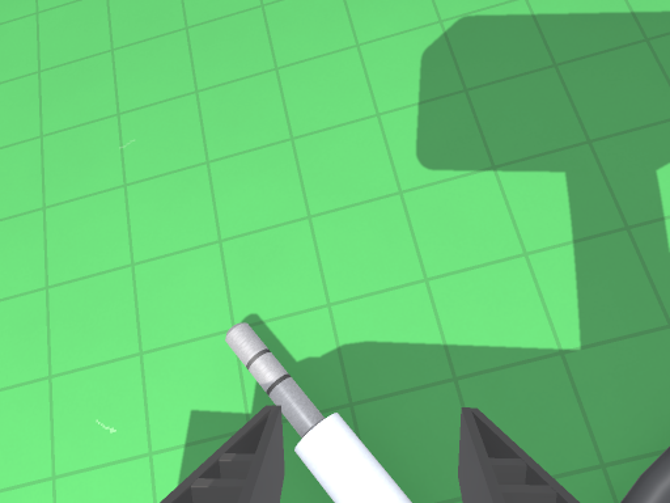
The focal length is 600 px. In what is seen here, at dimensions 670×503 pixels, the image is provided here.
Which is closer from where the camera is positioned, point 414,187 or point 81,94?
point 414,187

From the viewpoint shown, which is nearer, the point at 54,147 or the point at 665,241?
the point at 665,241

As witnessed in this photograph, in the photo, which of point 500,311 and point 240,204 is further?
point 240,204

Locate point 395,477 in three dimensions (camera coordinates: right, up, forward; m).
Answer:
(0.013, -0.048, 0.128)

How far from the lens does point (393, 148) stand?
6.11 inches

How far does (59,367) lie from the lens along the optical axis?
14.9 cm

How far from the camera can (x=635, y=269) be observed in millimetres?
135

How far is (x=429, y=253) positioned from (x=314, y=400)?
0.044 metres

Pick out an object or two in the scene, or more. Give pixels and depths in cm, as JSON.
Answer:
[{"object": "plug", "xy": [319, 435], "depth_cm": 12.2}]

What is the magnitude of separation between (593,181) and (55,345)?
5.43 inches

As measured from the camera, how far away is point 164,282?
0.152 m

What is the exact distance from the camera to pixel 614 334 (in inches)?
5.15

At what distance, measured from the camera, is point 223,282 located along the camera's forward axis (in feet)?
0.491

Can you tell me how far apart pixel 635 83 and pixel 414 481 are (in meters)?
0.111

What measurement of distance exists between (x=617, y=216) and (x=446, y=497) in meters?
0.074

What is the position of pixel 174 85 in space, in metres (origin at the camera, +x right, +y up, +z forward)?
(-0.046, 0.048, 0.174)

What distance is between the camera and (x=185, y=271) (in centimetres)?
15.2

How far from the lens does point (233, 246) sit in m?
0.153
